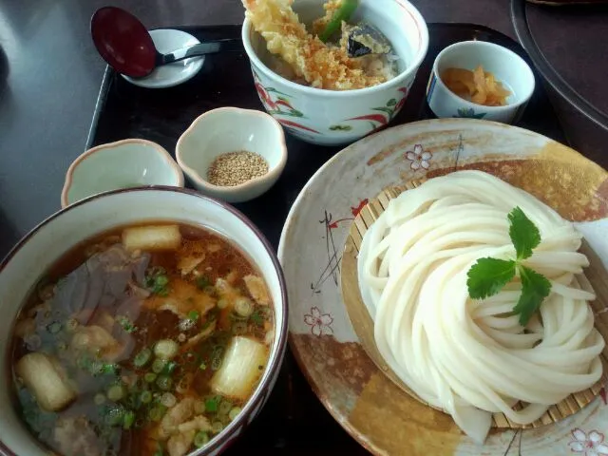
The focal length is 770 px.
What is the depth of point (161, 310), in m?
0.478
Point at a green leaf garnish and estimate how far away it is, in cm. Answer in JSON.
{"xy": [506, 270], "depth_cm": 48.6}
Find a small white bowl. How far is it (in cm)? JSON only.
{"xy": [120, 169], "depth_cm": 59.3}
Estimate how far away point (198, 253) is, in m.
0.495
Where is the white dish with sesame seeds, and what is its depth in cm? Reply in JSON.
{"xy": [229, 141], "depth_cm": 61.8}
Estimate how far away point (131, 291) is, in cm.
48.2
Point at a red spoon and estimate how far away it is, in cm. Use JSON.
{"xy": [139, 43], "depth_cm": 66.2}
